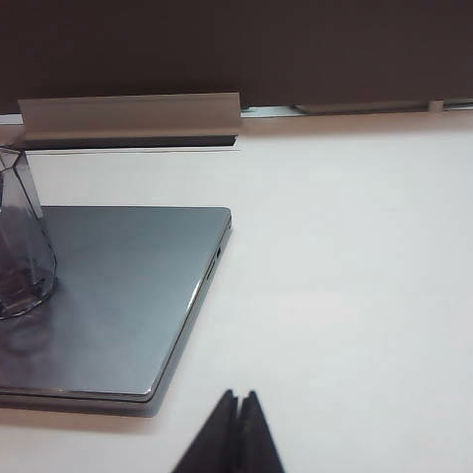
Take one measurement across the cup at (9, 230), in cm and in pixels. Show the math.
Real span: about 12.2 cm
Edges: (9, 148), (9, 316)
Apparent span = 316 - 148 = 168 px
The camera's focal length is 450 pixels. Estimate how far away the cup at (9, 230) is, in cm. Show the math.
Depth = focal length * real span / apparent span = 450 * 12.2 / 168 = 32.7 cm
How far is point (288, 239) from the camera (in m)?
0.426
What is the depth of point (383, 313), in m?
0.331
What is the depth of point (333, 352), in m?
0.301
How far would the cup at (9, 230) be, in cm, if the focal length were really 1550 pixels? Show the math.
Depth = focal length * real span / apparent span = 1550 * 12.2 / 168 = 112.6 cm
